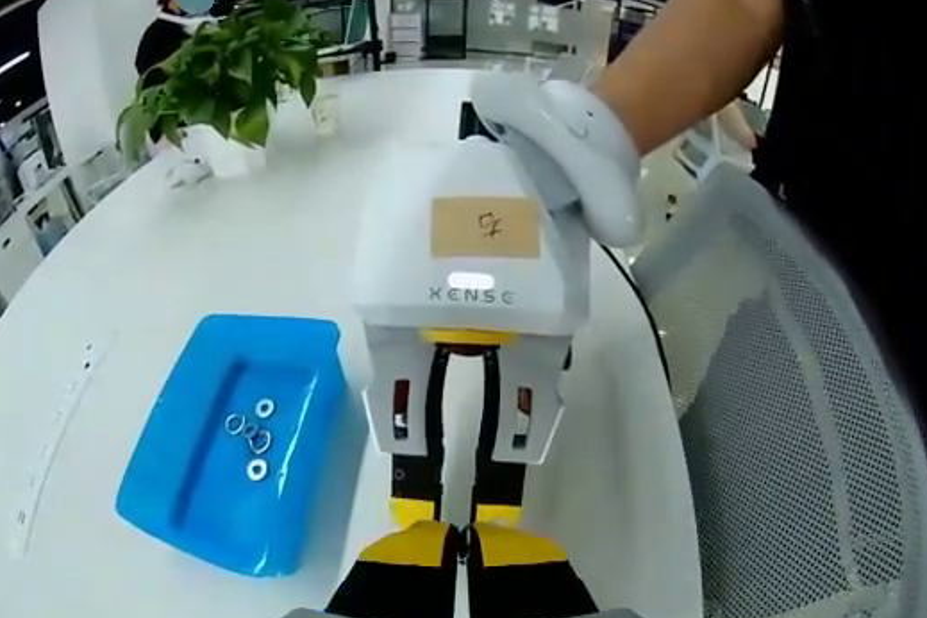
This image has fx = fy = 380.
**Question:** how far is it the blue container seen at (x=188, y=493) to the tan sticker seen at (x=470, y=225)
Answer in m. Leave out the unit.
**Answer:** 0.262

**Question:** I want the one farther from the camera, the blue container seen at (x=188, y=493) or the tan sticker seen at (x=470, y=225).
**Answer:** blue container

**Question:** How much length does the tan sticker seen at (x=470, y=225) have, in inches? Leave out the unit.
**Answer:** 1.0

